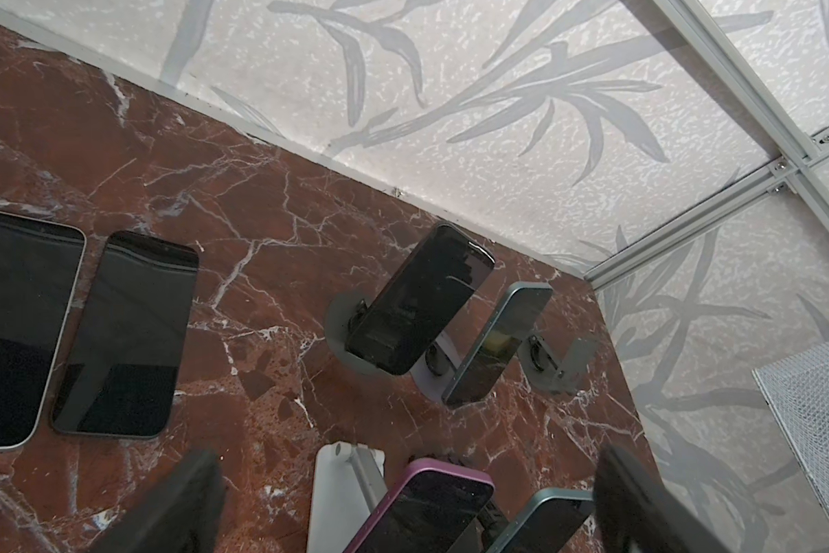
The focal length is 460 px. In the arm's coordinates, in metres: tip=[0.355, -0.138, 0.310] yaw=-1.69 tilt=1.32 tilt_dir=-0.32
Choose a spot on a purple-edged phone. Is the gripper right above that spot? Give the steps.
Purple-edged phone: at (441, 493)
Going straight down, the gripper lands: below the image
Error right in the image ≈ 0.154 m
Error up in the image ≈ 0.057 m
Image right, in the arm's axes = (cos(yaw), sin(yaw)) = (cos(-1.69), sin(-1.69)) = (-0.119, -0.993)
Image up, in the arm's axes = (-sin(yaw), cos(yaw)) = (0.993, -0.119)
Move = error right · image right + error up · image up = 0.154 · (-0.119, -0.993) + 0.057 · (0.993, -0.119) = (0.038, -0.160) m
New position = tip + move = (0.355, -0.138) + (0.038, -0.160) = (0.393, -0.298) m
Distance to move = √(0.038² + (-0.160)²) = 0.164 m
Lined up (within 0.02 m)? 0.164 ≥ 0.02, so no
